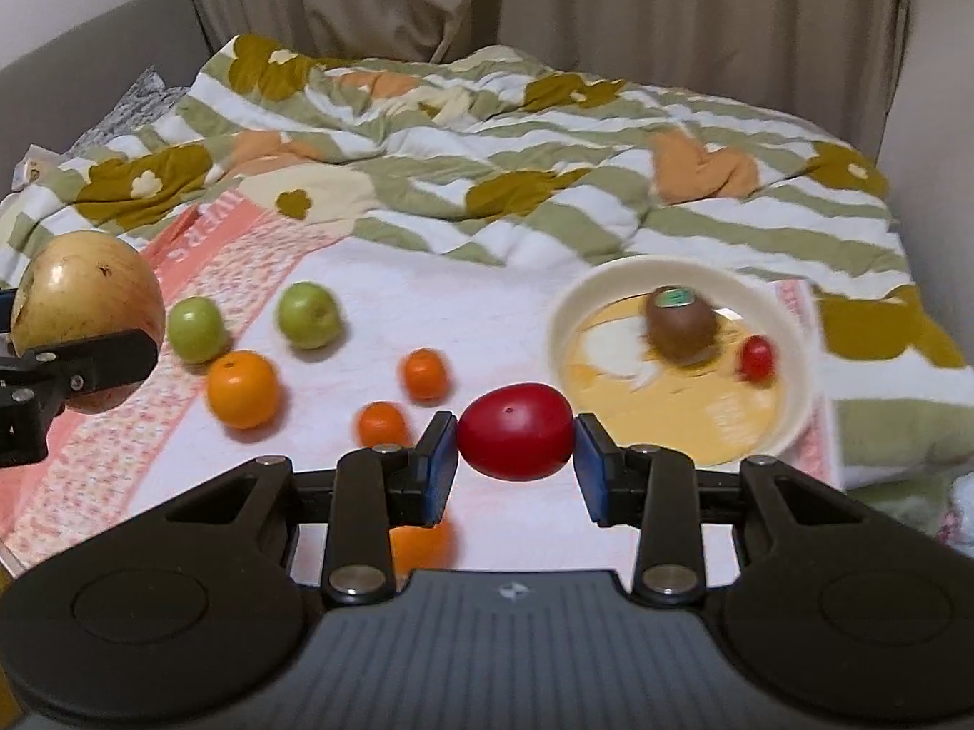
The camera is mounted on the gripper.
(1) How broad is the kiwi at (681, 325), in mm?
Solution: 54 mm
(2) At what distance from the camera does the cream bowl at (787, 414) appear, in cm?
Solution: 32.4 cm
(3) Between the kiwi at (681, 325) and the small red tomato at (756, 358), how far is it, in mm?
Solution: 62 mm
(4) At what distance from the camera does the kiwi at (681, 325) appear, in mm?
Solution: 359 mm
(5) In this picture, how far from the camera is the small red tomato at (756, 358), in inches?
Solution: 13.8 in
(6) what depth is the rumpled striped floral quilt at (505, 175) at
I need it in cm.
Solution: 91.4 cm
